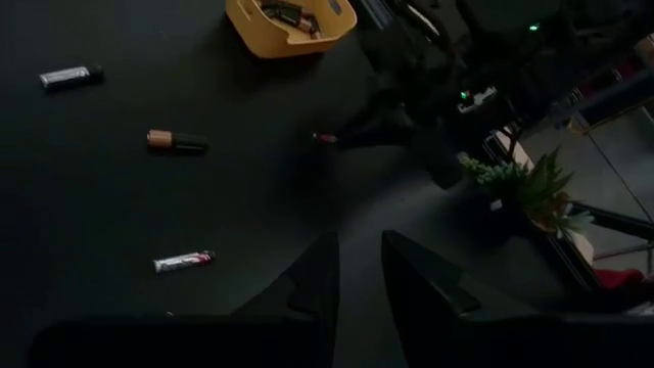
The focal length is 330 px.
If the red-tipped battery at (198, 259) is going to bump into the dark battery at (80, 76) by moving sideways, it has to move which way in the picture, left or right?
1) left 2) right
1) left

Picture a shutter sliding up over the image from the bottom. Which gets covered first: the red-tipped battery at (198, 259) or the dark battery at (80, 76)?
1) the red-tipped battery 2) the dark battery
1) the red-tipped battery

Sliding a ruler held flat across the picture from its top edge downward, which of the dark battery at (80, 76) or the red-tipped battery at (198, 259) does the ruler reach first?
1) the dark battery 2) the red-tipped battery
1) the dark battery

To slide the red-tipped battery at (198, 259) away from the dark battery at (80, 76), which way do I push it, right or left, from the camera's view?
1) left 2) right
2) right

